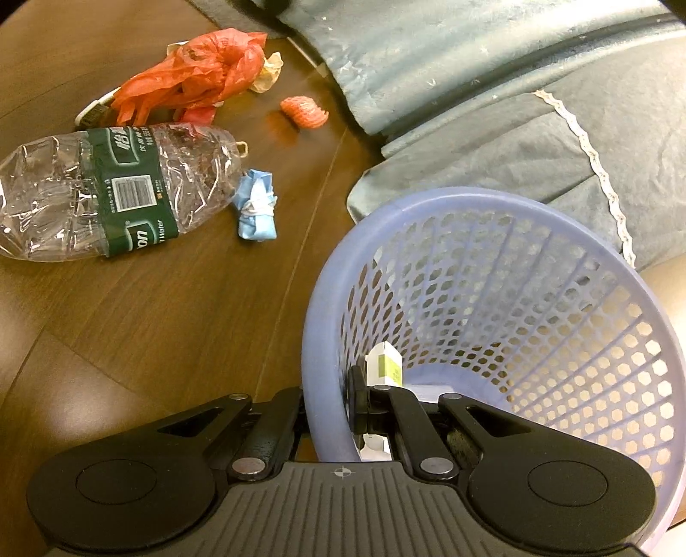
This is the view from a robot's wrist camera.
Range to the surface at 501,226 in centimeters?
17.1 centimetres
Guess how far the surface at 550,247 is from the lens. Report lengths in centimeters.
17.2 centimetres
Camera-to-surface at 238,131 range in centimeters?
28.8 centimetres
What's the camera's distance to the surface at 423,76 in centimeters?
56.6 centimetres
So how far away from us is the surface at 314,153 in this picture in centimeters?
41.4 centimetres
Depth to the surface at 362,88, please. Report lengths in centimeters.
66.7 centimetres
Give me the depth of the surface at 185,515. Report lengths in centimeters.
3.8 centimetres
